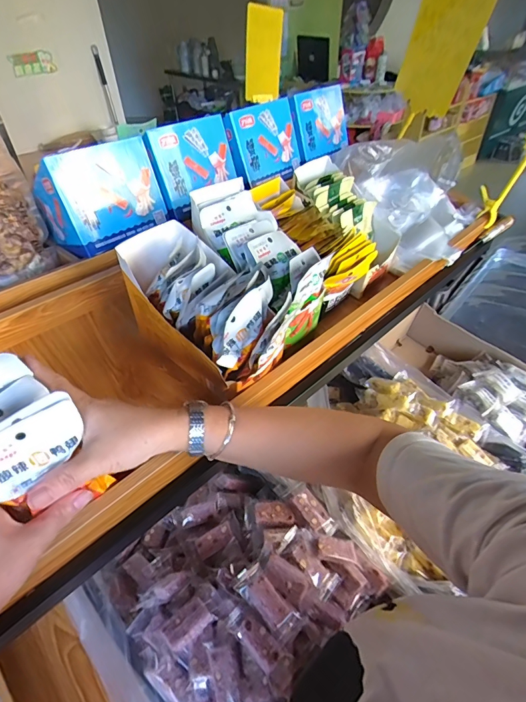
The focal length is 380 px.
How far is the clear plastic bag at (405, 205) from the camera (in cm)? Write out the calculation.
Edge pixels: (384, 140), (405, 273)
Real size ≈ 25.8 cm
Size in pixels = √((405 - 384)² + (273 - 140)²) = 135 px
Distance = focal length × real size / size in pixels = 380 × 25.8 / 135 = 72.6 cm
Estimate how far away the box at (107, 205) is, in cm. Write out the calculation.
Edge pixels: (42, 215), (155, 175)
Real size ≈ 19.7 cm
Size in pixels = √((155 - 42)² + (215 - 175)²) = 120 px
Distance = focal length × real size / size in pixels = 380 × 19.7 / 120 = 62.4 cm
